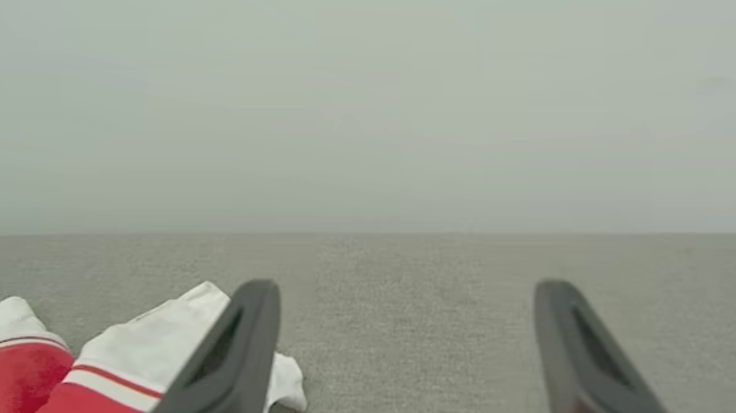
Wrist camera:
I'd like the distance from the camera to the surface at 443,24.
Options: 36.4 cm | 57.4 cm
57.4 cm
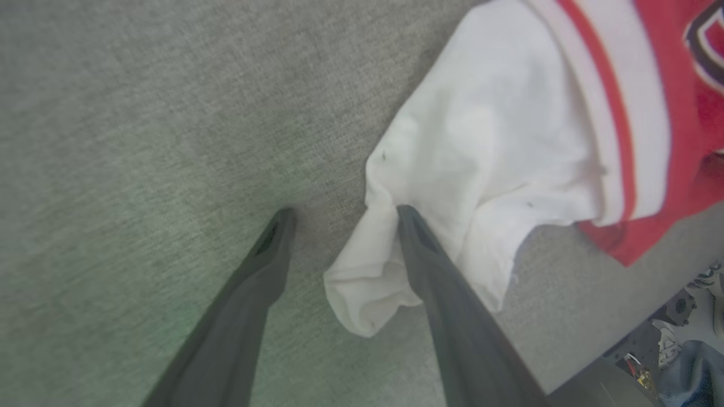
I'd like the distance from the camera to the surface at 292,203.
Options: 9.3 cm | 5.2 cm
9.3 cm
